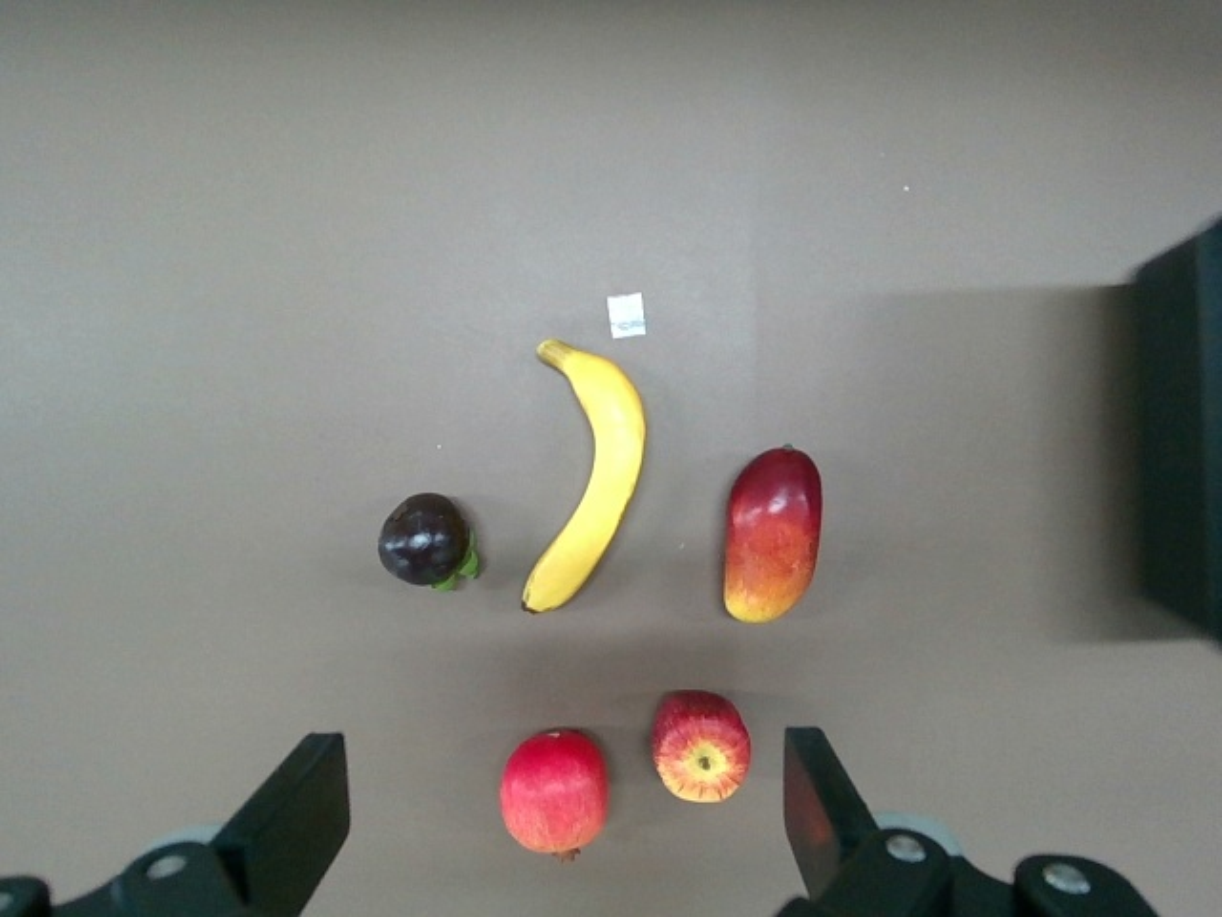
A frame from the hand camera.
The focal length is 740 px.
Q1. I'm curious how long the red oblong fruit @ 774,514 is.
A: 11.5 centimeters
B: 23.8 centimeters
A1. A

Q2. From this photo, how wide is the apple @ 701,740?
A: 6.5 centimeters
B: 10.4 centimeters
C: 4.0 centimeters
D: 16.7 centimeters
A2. A

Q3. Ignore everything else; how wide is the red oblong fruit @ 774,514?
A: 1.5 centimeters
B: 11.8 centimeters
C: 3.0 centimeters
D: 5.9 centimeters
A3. D

